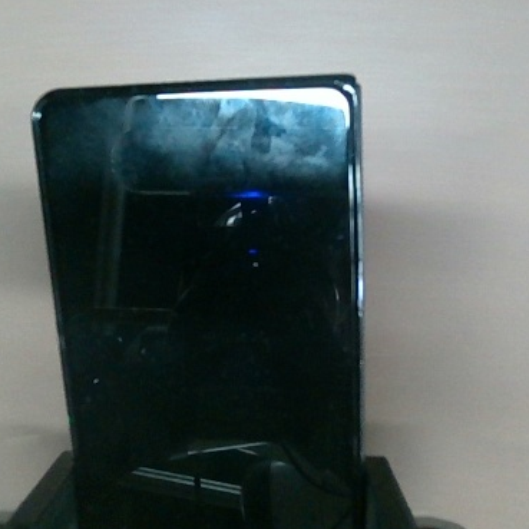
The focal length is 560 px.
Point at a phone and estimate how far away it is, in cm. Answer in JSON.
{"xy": [202, 201], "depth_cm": 11.2}
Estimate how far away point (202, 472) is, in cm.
12.4
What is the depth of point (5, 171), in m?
0.156
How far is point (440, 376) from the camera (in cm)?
17.0
